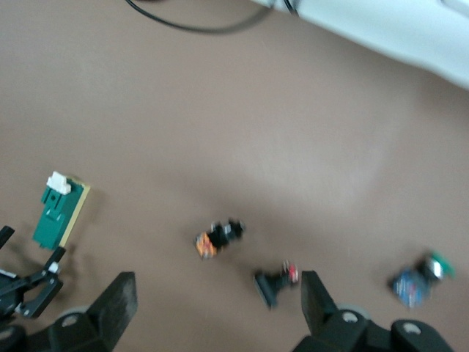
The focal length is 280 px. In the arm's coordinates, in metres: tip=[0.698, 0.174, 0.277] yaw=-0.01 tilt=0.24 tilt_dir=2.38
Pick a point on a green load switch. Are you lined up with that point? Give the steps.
Green load switch: pixel (64, 196)
Spot straight below the gripper: (259, 222)
Error right in the image ≈ -0.308 m
Error up in the image ≈ 0.046 m
Image right, in the arm's axes = (cos(yaw), sin(yaw)) = (cos(-0.01), sin(-0.01)) = (1.000, -0.010)
Image up, in the arm's axes = (-sin(yaw), cos(yaw)) = (0.010, 1.000)
Move = error right × image right + error up × image up = -0.308 × (1.000, -0.010) + 0.046 × (0.010, 1.000) = (-0.308, 0.049) m
Goal = tip + move = (0.698, 0.174) + (-0.308, 0.049) = (0.390, 0.223) m
Length of the move = √((-0.308)² + 0.049²) = 0.312 m
Lined up (within 0.02 m)? 0.312 ≥ 0.02, so no
